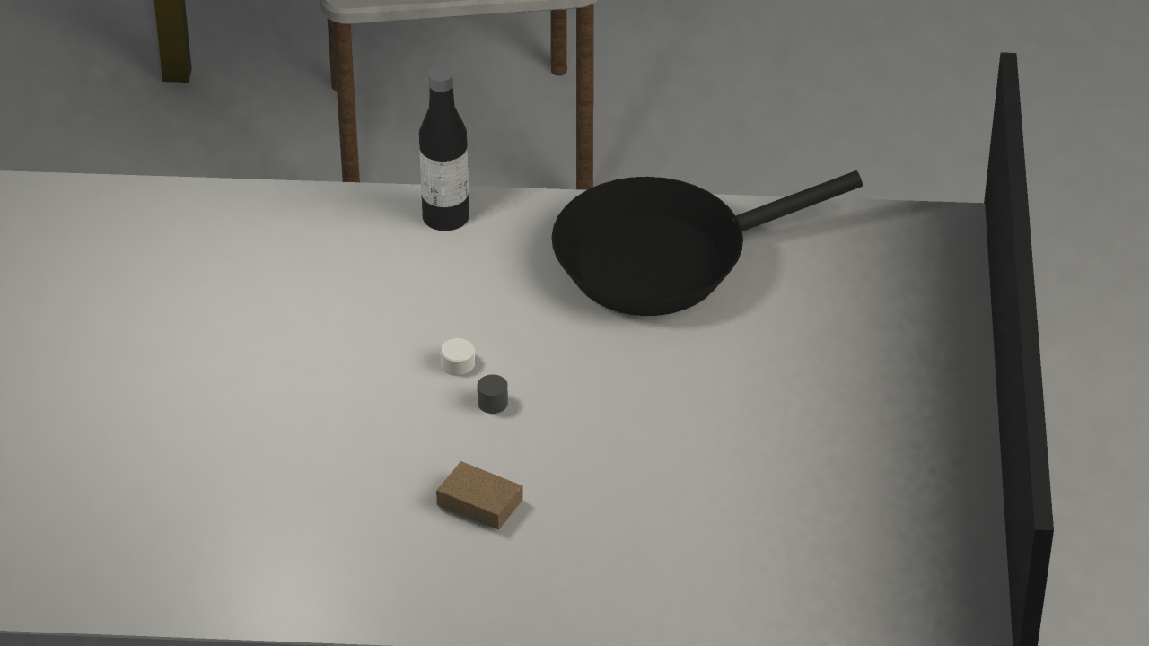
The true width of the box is six centimetres.
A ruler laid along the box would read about nine centimetres.
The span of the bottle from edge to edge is six centimetres.
